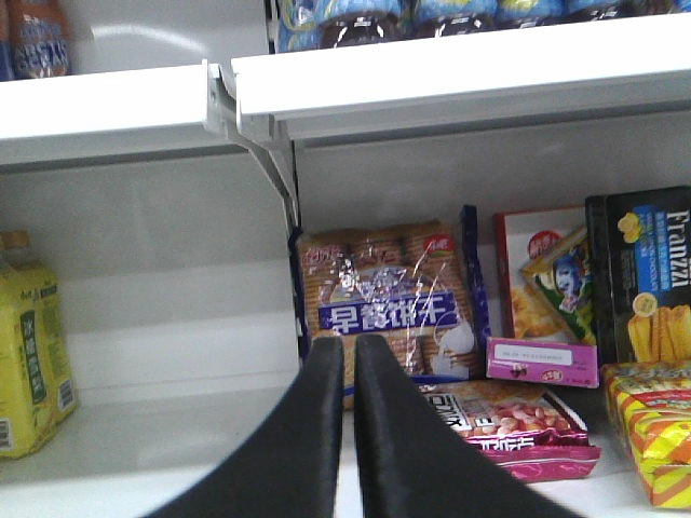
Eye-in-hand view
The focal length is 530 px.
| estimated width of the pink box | 3.3 centimetres. |
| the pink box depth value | 44.4 centimetres. |
